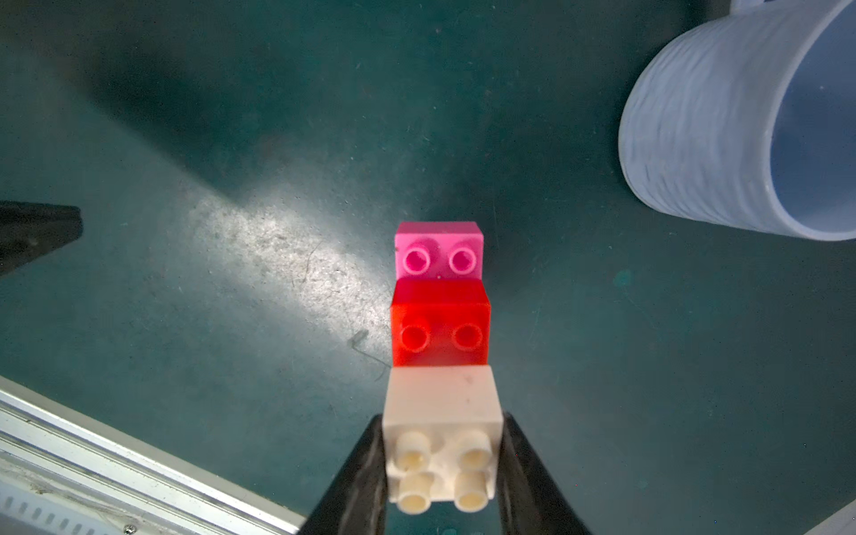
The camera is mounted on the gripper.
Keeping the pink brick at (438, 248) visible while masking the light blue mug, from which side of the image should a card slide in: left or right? right
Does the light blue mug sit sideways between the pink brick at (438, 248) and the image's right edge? yes
